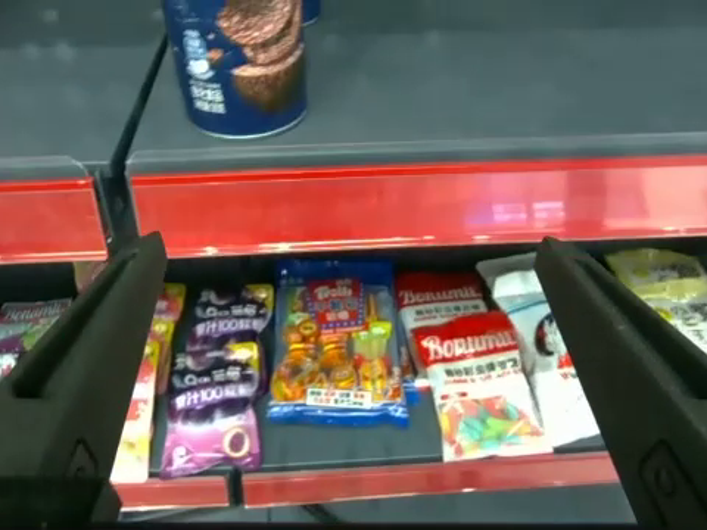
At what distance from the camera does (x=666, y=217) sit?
0.836ft

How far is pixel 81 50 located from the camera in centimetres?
29.5

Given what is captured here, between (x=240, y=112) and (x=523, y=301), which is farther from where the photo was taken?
(x=523, y=301)

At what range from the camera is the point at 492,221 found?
0.803 ft

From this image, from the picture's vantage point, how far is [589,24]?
1.118ft

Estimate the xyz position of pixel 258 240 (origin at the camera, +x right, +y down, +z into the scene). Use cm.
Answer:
(-4.7, -1.2, 23.5)

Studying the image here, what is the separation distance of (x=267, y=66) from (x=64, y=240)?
131 mm

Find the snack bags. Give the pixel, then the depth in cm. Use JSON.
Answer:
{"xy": [333, 354], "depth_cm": 58.8}

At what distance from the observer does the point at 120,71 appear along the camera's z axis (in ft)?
0.918

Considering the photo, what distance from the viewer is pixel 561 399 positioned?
0.579 m

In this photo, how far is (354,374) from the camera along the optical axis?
572 millimetres

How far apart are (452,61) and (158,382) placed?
48.0 cm

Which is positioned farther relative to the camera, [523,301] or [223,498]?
[523,301]

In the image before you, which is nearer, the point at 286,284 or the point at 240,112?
the point at 240,112

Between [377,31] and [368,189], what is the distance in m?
0.151

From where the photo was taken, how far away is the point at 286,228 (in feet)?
0.770

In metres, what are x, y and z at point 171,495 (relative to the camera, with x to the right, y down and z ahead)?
(-0.200, 0.253, 0.511)

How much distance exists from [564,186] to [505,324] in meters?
0.400
